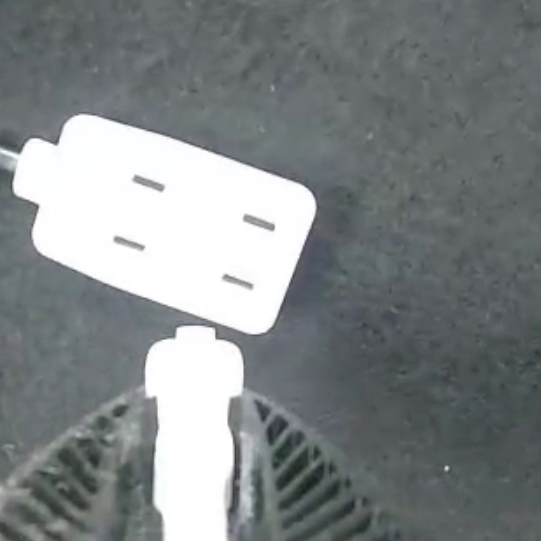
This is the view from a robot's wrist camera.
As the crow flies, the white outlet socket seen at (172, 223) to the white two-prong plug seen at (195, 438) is 5 centimeters.
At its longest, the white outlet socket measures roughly 6 centimeters.
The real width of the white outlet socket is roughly 3 centimeters.
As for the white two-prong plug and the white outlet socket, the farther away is the white outlet socket.
